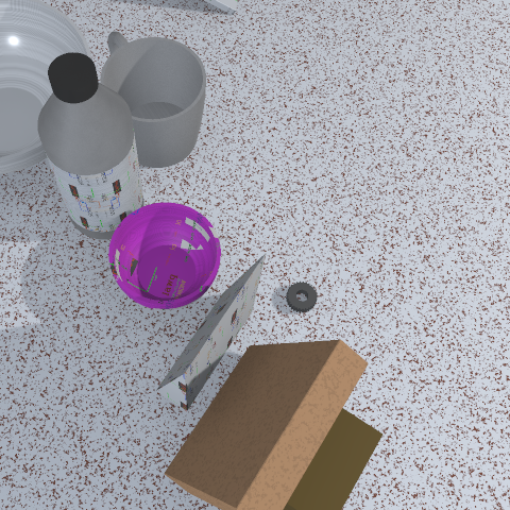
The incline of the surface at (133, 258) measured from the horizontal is 48°.
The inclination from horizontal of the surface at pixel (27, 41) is 54°.
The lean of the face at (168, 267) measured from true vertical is 90°.
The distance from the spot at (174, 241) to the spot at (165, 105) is 0.141 m.
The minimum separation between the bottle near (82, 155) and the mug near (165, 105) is 0.010 m.
